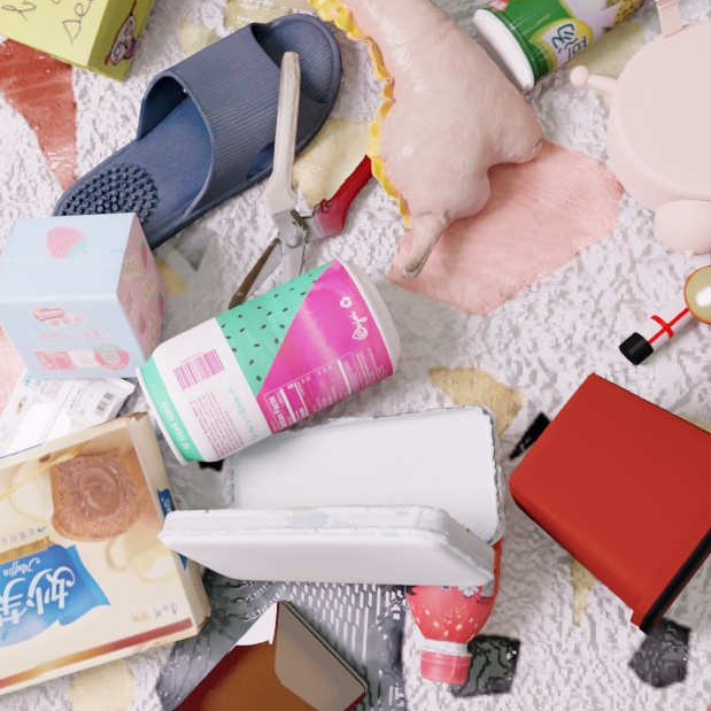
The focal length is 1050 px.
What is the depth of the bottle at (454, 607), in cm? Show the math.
Endpoints: (498, 536), (447, 684)
Real span ≈ 10.2 cm
Span in the image = sqrt((498 - 447)^2 + (684 - 536)^2) = 157 px
Distance from the camera = focal length * real span / span in the image = 1050 * 10.2 / 157 = 68.2 cm
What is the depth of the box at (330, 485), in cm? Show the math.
Endpoints: (163, 522), (501, 522)
Real span ≈ 21.1 cm
Span in the image = 501 - 163 = 338 px
Distance from the camera = focal length * real span / span in the image = 1050 * 21.1 / 338 = 65.5 cm
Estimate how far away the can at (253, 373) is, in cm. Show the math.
Endpoints: (155, 420), (385, 305)
Real span ≈ 17.4 cm
Span in the image = sqrt((385 - 155)^2 + (420 - 305)^2) = 257 px
Distance from the camera = focal length * real span / span in the image = 1050 * 17.4 / 257 = 71.1 cm
